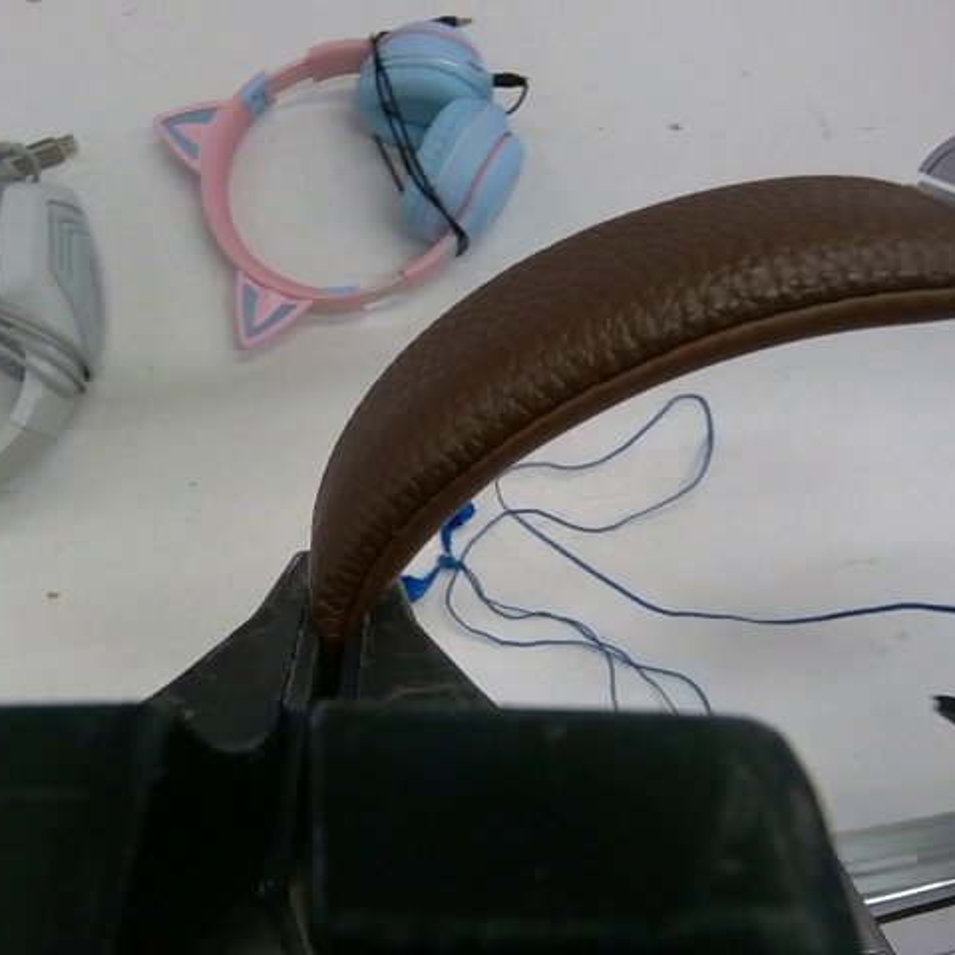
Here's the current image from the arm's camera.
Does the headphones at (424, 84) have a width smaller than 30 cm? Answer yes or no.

yes

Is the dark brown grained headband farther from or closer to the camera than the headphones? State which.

closer

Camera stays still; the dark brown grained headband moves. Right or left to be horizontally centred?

left

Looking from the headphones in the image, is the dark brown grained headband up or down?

down

